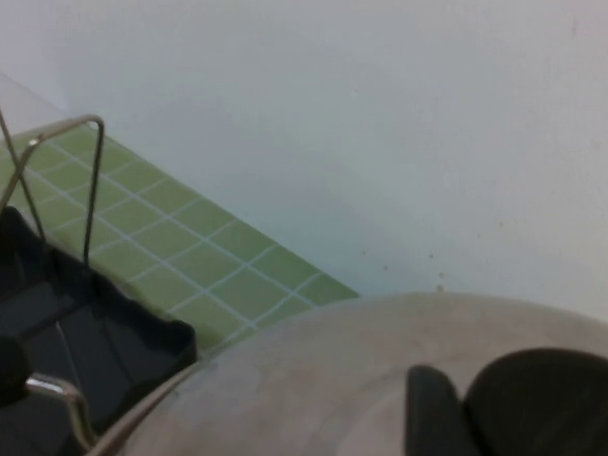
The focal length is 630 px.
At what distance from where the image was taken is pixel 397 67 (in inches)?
13.91

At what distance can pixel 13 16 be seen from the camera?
2.060 ft

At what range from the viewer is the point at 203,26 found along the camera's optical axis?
45.5cm

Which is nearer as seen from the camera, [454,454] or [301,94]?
[454,454]

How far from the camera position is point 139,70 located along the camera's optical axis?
525 millimetres

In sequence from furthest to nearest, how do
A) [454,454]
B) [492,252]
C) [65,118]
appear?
[65,118]
[492,252]
[454,454]

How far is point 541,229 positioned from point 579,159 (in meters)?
0.045

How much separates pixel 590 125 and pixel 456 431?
24.1 centimetres

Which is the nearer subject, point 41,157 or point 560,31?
point 560,31

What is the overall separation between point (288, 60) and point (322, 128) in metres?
0.048

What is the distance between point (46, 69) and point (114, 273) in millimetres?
288

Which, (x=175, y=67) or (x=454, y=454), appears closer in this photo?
(x=454, y=454)

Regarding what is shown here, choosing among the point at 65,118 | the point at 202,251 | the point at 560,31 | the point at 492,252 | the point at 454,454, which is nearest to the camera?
the point at 454,454

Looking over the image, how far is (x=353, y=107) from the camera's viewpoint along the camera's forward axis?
1.281 ft

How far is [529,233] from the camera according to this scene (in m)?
0.339

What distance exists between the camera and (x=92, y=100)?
0.596 metres

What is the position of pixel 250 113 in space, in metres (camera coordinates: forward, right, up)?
(0.462, -0.039, 0.083)

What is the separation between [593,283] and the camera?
32.5cm

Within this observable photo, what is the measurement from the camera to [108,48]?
54.2cm

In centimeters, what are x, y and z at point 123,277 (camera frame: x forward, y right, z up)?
(44.0, -12.5, -3.4)

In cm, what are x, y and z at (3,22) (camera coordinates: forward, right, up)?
(64.7, -30.0, 20.5)

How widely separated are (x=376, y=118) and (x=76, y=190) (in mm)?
271

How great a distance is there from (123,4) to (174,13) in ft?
0.199
